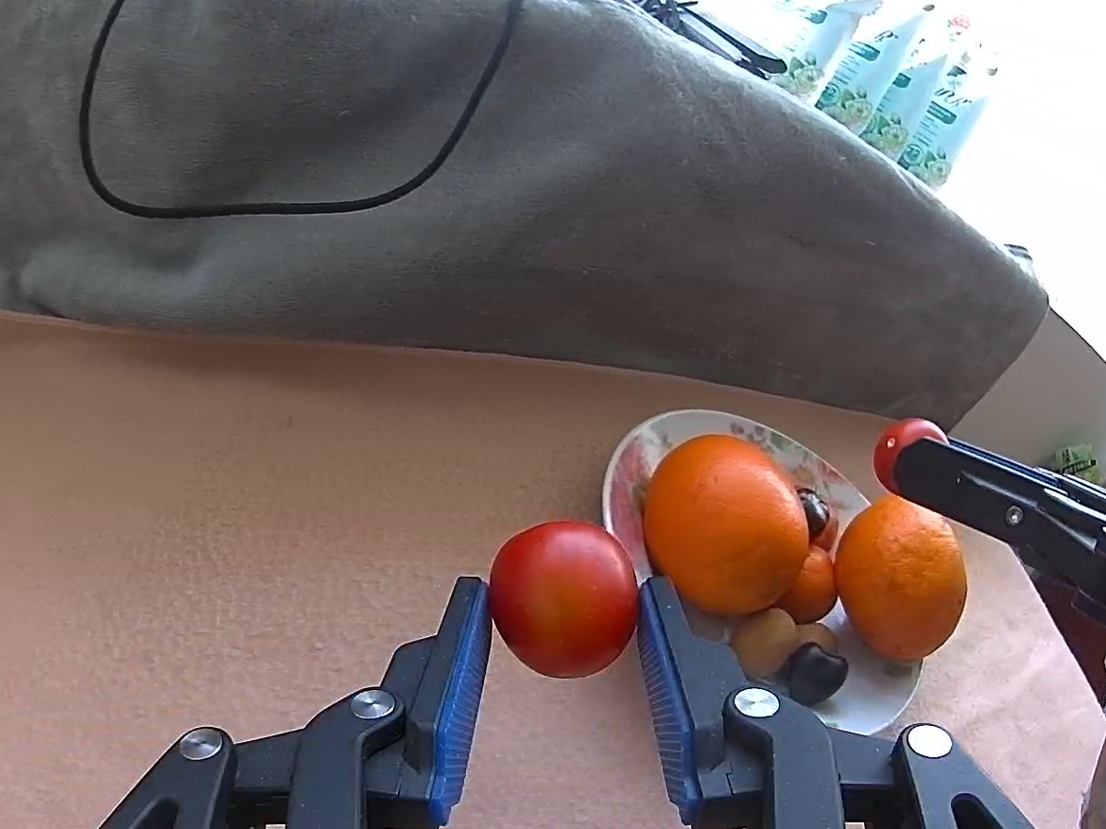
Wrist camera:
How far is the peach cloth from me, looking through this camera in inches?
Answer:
6.7 inches
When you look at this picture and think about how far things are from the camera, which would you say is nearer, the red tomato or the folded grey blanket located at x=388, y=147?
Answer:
The red tomato
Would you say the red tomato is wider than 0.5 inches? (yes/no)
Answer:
Yes
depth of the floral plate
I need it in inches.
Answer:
9.6 inches
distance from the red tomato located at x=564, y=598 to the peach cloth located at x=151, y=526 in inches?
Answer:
6.4 inches
